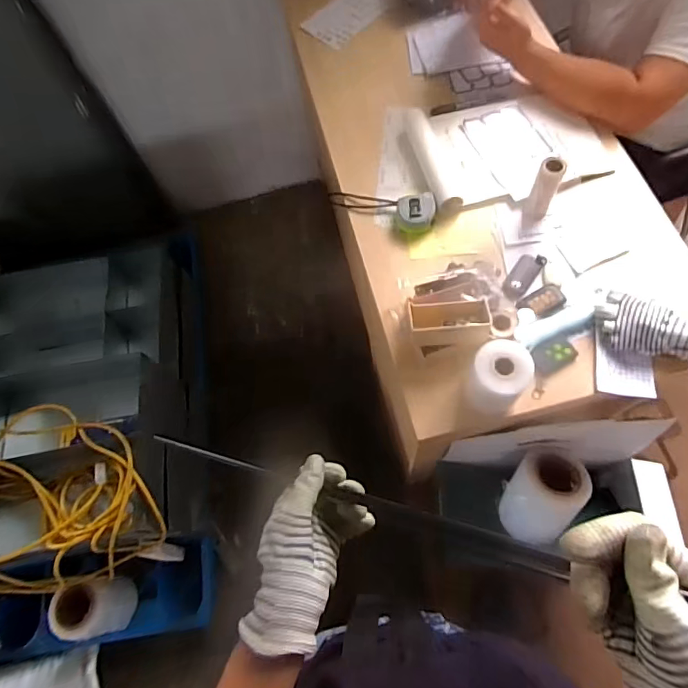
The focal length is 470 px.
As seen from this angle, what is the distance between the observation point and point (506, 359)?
23.16 inches

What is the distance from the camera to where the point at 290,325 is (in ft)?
5.162

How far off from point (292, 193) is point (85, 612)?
4.183 ft

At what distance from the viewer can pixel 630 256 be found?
738 millimetres

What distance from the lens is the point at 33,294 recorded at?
4.425 ft

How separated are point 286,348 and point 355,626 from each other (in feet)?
3.804

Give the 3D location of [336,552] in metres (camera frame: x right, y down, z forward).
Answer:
(-0.007, 0.178, 0.401)

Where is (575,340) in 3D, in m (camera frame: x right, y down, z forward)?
(0.336, -0.005, 0.681)

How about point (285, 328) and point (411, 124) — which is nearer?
point (411, 124)

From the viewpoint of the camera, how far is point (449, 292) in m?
0.700

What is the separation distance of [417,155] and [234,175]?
0.941 meters

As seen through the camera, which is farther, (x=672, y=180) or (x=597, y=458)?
(x=672, y=180)

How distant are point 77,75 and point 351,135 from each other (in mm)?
821

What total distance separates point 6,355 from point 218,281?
0.613 meters

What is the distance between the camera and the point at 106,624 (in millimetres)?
1040

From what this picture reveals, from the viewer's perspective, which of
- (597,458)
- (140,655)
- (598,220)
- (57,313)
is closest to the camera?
(598,220)

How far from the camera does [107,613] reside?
1.038 m

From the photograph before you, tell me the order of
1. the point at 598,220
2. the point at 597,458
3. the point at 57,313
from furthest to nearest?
the point at 57,313 → the point at 597,458 → the point at 598,220

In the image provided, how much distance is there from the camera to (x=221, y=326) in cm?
147.9

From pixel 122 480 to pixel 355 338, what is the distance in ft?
2.894

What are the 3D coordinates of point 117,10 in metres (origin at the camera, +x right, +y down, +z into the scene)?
(-0.552, -0.812, 1.140)

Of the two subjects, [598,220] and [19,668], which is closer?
[598,220]

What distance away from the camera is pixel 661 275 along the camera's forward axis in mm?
714
